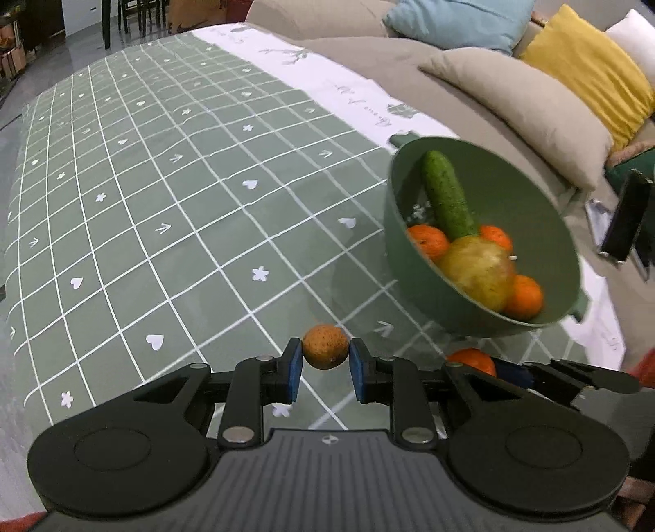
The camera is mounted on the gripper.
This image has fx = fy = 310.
The depth of the spot at column 571, row 326 is 269 mm.
In this photo, of the spot at column 568, row 134 and the spot at column 215, row 296, the more distant one is the spot at column 568, row 134.
Measured from the camera, the farther of the spot at column 344, row 395 and the spot at column 574, row 226 is the spot at column 574, row 226.
